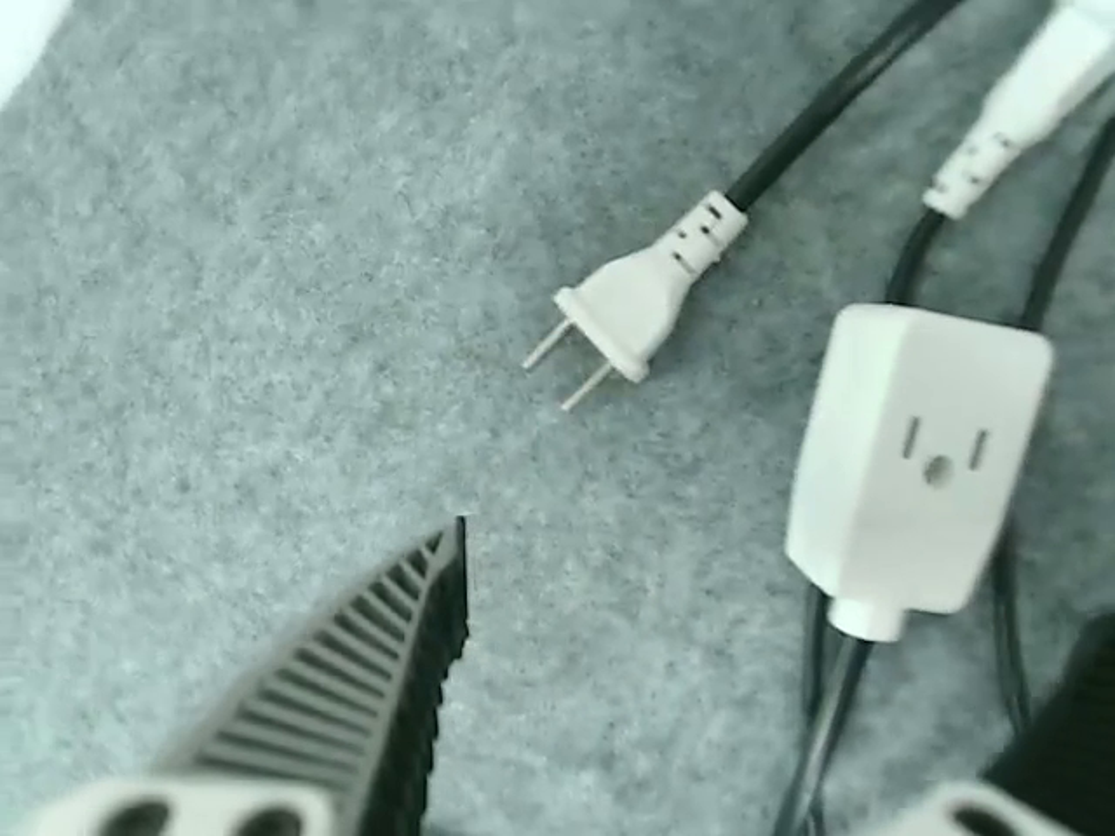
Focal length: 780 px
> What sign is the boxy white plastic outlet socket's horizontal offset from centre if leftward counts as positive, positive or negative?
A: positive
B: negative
B: negative
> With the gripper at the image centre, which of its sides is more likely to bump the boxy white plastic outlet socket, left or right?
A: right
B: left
A: right
